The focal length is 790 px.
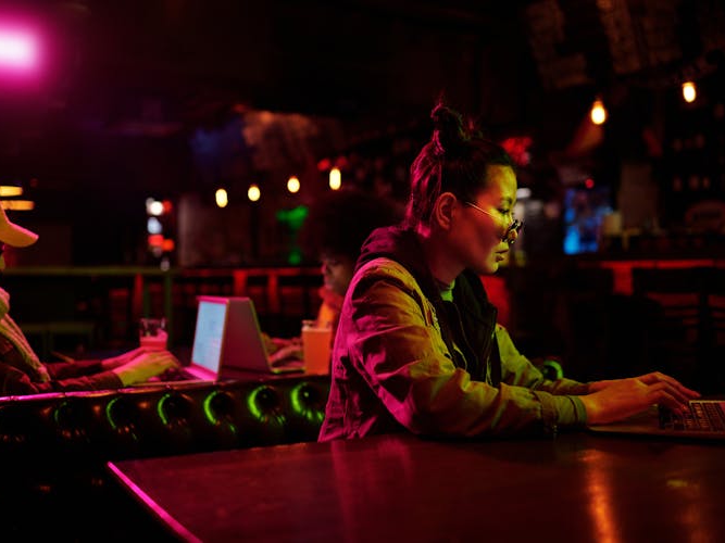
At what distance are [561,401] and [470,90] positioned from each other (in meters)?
8.21

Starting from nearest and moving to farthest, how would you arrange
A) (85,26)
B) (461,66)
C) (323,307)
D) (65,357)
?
(65,357), (323,307), (85,26), (461,66)

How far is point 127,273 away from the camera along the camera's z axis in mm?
5342

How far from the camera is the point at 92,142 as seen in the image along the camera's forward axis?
1424 cm

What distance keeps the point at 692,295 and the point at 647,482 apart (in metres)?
5.38

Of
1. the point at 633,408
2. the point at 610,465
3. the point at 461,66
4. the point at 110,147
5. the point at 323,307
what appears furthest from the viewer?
the point at 110,147

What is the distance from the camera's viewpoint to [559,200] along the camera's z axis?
1217 centimetres

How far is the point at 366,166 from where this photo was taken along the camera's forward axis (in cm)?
1249

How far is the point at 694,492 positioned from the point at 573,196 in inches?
461

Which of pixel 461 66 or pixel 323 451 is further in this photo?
pixel 461 66

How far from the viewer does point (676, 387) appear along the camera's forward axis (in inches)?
64.6

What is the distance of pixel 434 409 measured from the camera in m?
1.43

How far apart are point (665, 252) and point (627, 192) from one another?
4.42 metres

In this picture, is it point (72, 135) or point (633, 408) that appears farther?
point (72, 135)

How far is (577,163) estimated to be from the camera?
11425 millimetres

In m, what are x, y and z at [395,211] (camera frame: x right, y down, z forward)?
(0.14, -0.26, 3.44)

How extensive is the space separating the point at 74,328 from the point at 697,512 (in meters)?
6.02

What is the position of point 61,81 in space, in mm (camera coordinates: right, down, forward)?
(-2705, -1704, 7065)

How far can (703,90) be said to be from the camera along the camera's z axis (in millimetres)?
9679

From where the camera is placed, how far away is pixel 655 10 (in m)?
7.53

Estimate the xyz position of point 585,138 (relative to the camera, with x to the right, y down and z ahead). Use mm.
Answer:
(2956, -1767, 10456)

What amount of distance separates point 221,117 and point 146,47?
5.51 m

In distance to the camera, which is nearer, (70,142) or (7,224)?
(7,224)
